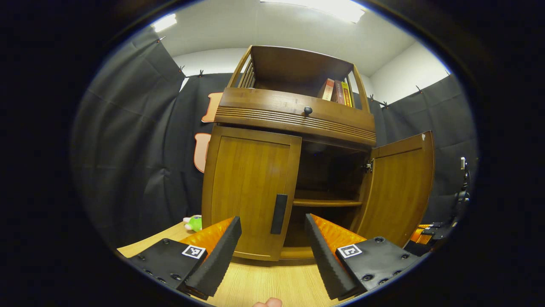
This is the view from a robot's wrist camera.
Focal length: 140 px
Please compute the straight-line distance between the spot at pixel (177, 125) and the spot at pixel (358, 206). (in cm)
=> 124.2
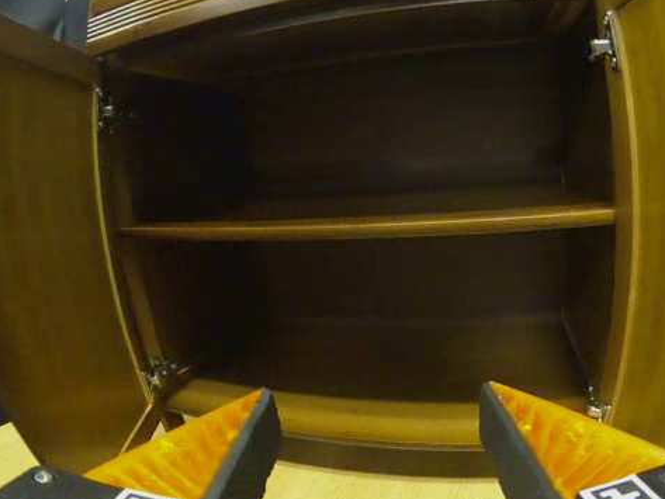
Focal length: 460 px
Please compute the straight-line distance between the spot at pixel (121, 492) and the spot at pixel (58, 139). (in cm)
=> 48.7
